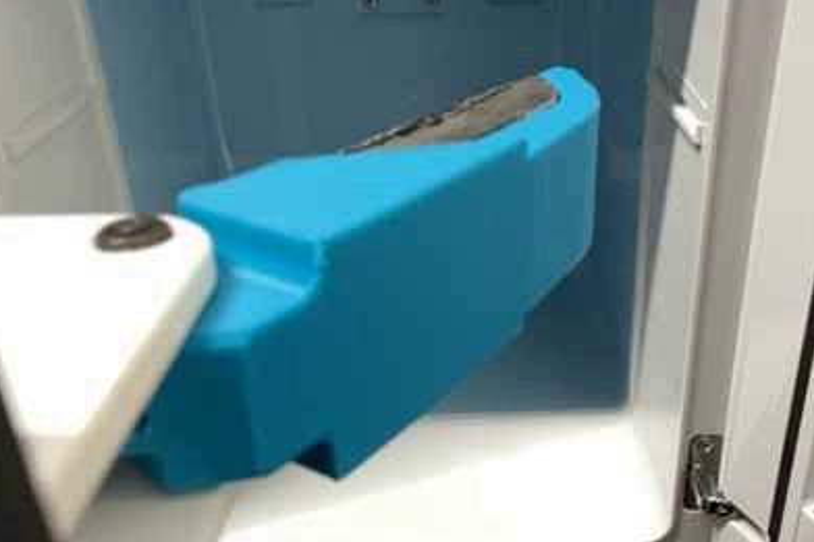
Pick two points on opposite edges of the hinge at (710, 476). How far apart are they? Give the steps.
True size ≈ 2.8 cm
Endpoints: (710, 435), (710, 513)
Size in pixels = 513 - 435 = 78 px
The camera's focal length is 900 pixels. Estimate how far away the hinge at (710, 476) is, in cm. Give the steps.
Distance = focal length · true size / size in pixels = 900 · 2.8 / 78 = 32.3 cm
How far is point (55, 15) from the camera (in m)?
0.29
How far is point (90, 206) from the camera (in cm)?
32.0
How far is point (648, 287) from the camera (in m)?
0.37
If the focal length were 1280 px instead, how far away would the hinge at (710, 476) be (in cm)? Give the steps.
Distance = focal length · true size / size in pixels = 1280 · 2.8 / 78 = 45.9 cm
